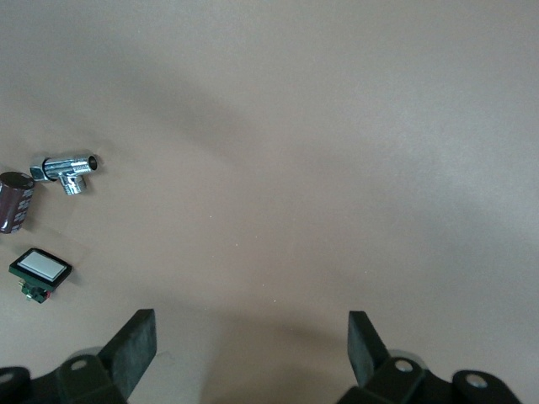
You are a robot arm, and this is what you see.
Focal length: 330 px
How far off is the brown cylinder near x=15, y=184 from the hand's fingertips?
0.303 metres

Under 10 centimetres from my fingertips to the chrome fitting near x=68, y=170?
no

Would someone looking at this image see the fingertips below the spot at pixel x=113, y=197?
yes

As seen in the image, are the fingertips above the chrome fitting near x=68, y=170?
no

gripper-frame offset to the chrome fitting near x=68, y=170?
left 0.188 metres, then up 0.083 metres, then forward 0.158 metres

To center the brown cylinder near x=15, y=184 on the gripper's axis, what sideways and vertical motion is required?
left 0.245 metres, then up 0.069 metres

